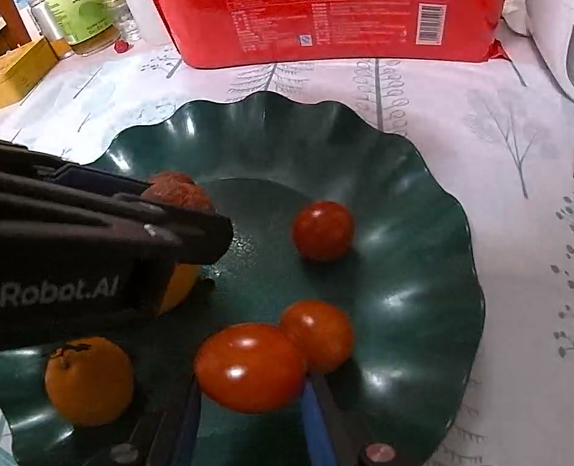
### How far back from the lens is the large red tomato at x=249, y=366, in cm? A rough figure will do. Answer in JSON.
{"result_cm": 10}

### How do the dark green wavy plate at x=425, y=255 and the small tomato at x=320, y=333 compare, which is closer to the camera? Answer in JSON.
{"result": "small tomato"}

### Which of the point at x=83, y=115 or the point at x=402, y=309 is the shorter distance from the camera? Answer in JSON.
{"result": "point at x=402, y=309"}

### Give me the range from the camera to the point at x=5, y=49. Give it in cm. A rough figure will do. Answer in JSON.
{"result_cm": 105}

### distance from camera to the point at x=466, y=17, in cm? A rough figure will do. Answer in JSON.
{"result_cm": 23}

### What's the distance to the point at x=322, y=261 from the camera position, in cm? A rough figure will do. Answer in JSON.
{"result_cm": 16}

